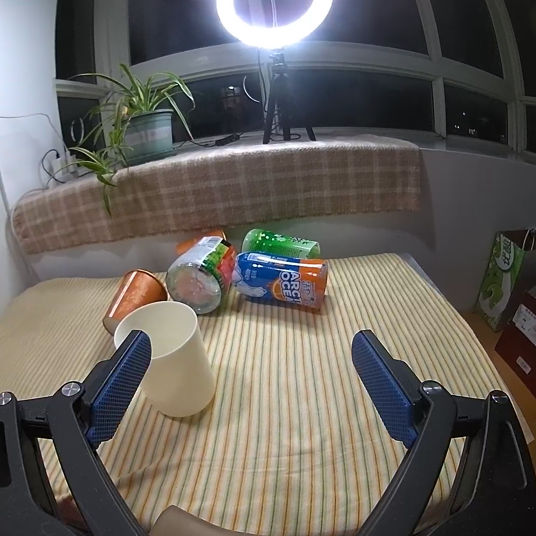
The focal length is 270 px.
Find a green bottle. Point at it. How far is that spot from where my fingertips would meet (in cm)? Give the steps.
Where the fingertips would meet: at (253, 331), depth ≈ 12.9 cm
Green bottle: at (260, 240), depth ≈ 41.7 cm
Ahead = object depth - fingertip depth = 41.7 - 12.9 = 28.8 cm
Right of the fingertips ≈ 1.3 cm
Down from the fingertips ≈ -6.3 cm
Total distance = sqrt(ahead^2 + right^2 + down^2) = sqrt(28.8^2 + 1.3^2 + (-6.3)^2) = 29.5 cm
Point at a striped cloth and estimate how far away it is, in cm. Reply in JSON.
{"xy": [291, 449], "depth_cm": 17.9}
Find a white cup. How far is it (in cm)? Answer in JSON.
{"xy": [179, 378], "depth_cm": 19.2}
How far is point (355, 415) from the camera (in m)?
0.199
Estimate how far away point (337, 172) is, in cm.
43.1
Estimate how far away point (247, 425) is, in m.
0.208
